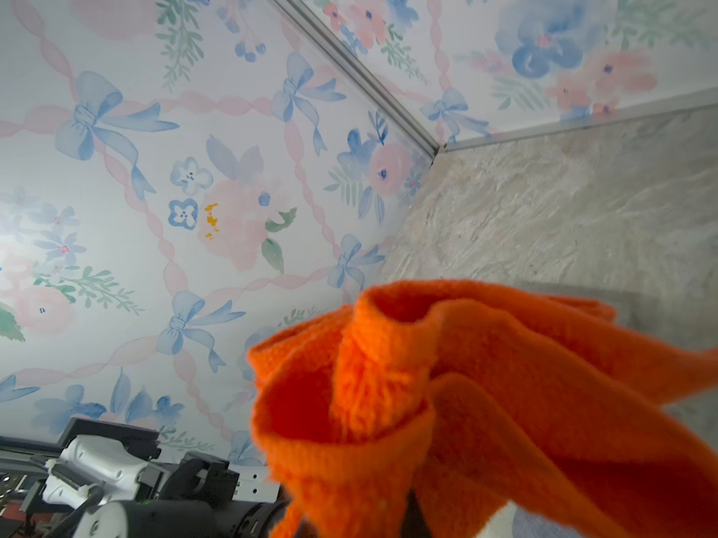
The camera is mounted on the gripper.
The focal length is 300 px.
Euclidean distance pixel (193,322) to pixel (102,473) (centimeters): 38
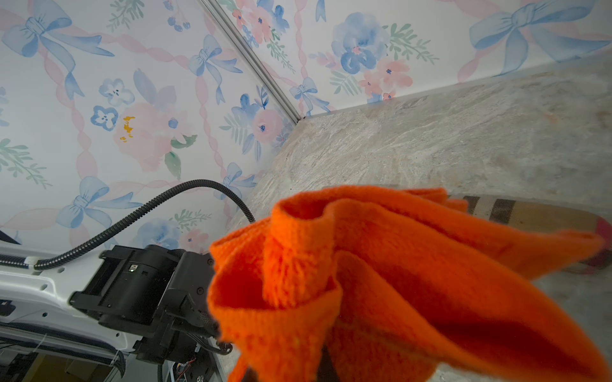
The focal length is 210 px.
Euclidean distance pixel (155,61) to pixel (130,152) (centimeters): 27
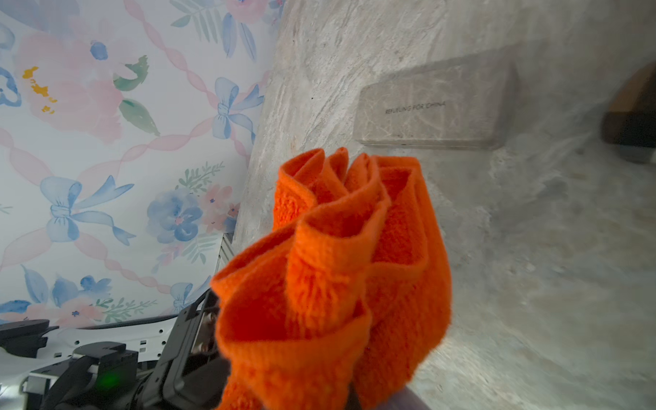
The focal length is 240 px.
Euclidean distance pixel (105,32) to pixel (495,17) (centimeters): 65
